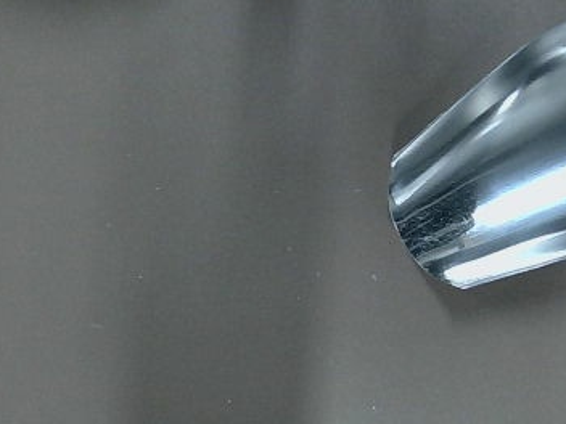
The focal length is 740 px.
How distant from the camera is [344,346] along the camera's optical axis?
0.35 m

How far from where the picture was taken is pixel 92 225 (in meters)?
0.38

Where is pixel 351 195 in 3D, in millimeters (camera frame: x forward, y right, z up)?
(363, 33, 8)

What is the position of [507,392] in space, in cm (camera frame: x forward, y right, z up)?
(34.1, 10.6, -8.6)

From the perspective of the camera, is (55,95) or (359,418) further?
(55,95)

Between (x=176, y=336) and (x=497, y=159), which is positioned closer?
(x=497, y=159)

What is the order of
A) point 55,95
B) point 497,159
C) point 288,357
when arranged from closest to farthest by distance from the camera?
point 497,159, point 288,357, point 55,95

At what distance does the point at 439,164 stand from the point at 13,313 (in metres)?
0.22

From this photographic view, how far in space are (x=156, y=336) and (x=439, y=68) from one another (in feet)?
0.63

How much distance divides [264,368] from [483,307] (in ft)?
0.36

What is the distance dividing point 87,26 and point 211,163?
0.09 meters

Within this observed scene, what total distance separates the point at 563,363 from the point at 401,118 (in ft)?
0.47

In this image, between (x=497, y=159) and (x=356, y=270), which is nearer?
(x=497, y=159)

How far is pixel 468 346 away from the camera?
34.6cm

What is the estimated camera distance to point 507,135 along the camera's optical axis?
0.33 meters

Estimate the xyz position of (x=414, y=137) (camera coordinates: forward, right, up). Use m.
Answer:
(0.361, 0.064, 0.036)

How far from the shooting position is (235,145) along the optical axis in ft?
1.22

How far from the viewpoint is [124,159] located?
0.38 m

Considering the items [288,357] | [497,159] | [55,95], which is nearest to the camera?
[497,159]

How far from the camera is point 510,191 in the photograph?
0.34m

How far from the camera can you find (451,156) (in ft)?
1.11

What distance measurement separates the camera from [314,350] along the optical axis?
0.36 meters

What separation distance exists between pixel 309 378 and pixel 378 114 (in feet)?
0.44
